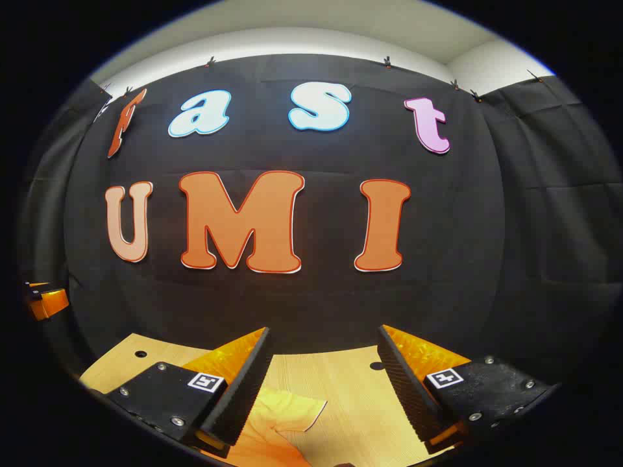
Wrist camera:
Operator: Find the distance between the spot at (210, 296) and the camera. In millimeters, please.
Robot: Roughly 573 millimeters.
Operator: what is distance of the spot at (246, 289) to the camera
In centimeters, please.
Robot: Depth: 58.0 centimeters.
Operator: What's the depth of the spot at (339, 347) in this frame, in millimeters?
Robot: Approximately 656 millimeters.
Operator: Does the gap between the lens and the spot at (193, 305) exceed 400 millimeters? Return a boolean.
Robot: True
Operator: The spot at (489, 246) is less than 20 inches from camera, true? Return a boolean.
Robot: False
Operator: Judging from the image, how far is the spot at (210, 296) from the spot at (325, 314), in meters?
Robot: Best guess: 0.373 meters.
